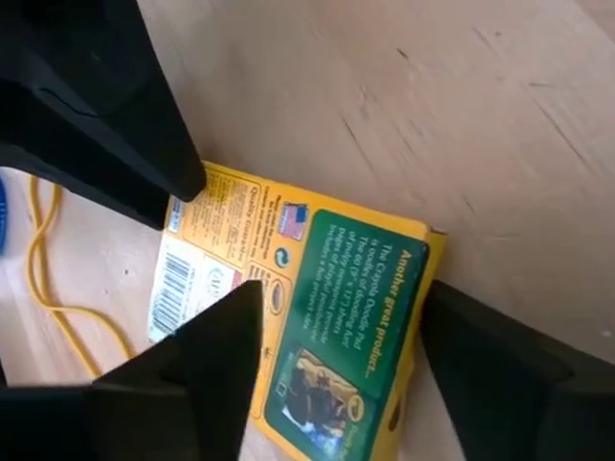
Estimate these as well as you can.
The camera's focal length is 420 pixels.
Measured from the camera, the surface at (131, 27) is 10.4 cm away.
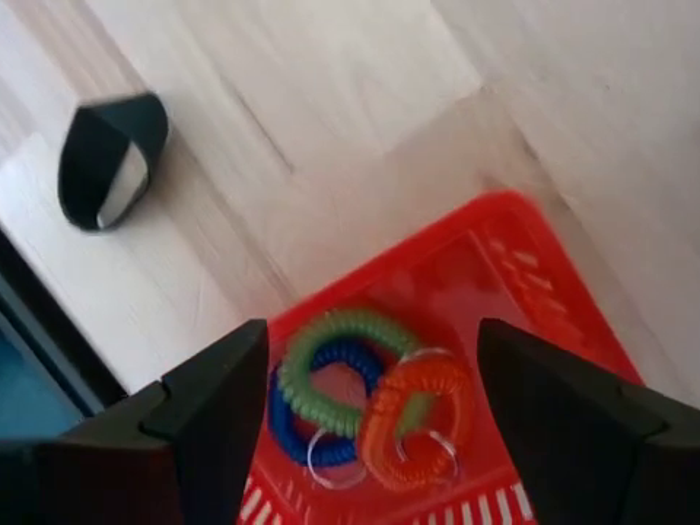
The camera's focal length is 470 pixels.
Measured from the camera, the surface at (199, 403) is 6.5 cm away.
